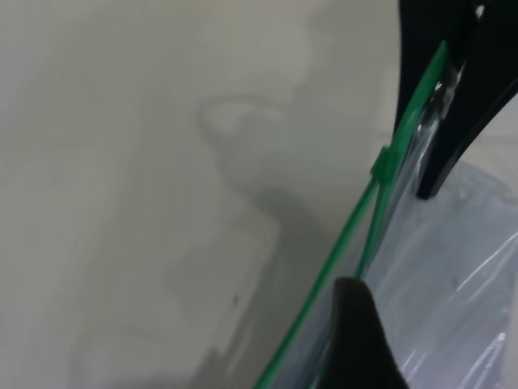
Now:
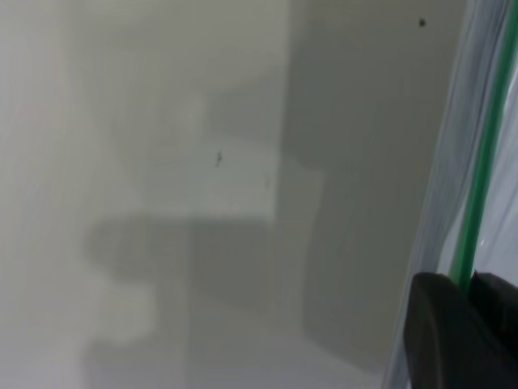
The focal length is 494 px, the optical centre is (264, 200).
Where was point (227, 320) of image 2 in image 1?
out of view
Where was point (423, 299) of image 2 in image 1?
on the gripper
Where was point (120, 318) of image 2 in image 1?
out of view
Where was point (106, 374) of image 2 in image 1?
out of view
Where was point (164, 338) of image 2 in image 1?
out of view
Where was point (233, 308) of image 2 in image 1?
out of view
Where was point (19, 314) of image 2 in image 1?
out of view
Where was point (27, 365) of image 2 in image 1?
out of view
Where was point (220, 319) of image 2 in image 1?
out of view
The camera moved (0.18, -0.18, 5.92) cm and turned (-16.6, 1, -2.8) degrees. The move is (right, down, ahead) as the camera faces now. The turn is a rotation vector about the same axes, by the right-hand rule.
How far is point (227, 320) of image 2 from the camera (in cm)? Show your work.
In image 1: out of view, so can't triangulate
Depth by eye ≈ 26.8 cm
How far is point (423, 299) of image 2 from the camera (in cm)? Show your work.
In image 1: it moves with the camera, so can't triangulate
Depth by eye ≈ 11.2 cm
